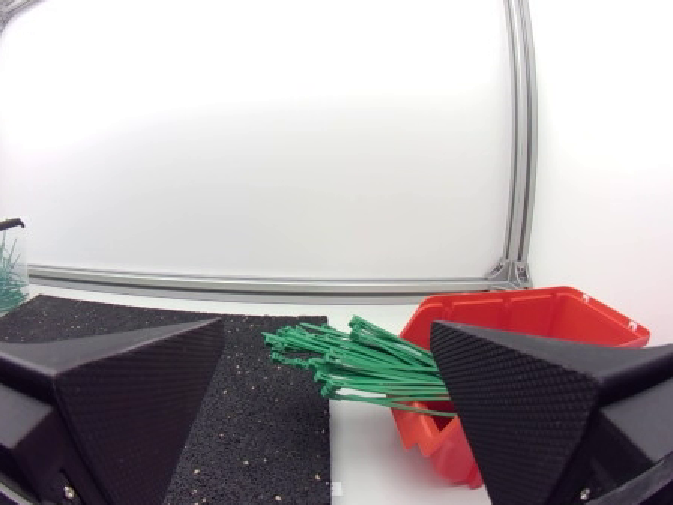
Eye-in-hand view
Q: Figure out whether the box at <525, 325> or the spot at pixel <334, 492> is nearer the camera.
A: the spot at pixel <334, 492>
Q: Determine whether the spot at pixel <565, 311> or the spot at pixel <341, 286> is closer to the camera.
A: the spot at pixel <565, 311>
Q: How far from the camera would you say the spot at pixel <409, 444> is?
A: 220 millimetres
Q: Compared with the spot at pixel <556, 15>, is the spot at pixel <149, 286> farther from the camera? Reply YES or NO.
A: YES
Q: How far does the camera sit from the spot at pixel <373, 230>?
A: 625 millimetres
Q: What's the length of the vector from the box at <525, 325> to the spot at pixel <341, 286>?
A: 340 millimetres
